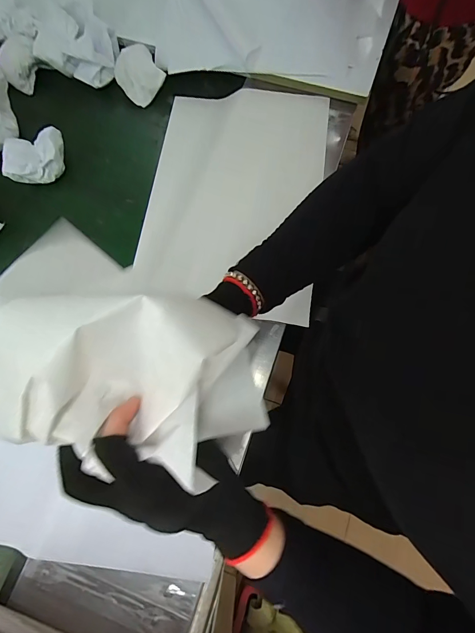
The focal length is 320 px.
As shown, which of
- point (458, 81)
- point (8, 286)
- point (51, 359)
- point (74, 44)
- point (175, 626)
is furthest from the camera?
point (458, 81)

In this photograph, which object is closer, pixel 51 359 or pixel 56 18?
pixel 51 359

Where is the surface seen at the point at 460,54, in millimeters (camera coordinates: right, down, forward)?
(489, -572, 710)

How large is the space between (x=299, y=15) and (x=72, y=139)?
73.6cm

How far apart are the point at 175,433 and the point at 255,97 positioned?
0.694 meters

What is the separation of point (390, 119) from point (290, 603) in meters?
1.005

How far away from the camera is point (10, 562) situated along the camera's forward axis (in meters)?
0.466

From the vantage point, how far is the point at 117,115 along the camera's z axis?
0.686 m

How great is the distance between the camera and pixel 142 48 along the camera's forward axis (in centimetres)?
66.1

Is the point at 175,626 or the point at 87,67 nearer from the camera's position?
the point at 175,626

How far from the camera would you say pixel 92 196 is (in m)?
0.634

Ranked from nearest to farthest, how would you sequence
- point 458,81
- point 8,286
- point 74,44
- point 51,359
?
point 51,359, point 8,286, point 74,44, point 458,81

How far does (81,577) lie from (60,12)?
3.295 feet

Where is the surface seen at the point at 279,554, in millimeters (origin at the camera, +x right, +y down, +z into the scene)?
(32, 182, 249)

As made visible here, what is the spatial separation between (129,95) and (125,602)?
2.880 feet

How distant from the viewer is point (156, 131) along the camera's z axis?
2.265 ft

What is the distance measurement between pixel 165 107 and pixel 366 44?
0.536 metres

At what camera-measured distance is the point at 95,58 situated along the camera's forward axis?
2.159 ft

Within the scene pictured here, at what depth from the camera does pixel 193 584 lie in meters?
0.423

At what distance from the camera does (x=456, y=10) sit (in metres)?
0.699

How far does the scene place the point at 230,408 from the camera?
0.245 m

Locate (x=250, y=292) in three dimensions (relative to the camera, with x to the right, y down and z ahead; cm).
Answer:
(1.2, -2.2, 28.9)

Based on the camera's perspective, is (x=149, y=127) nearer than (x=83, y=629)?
No
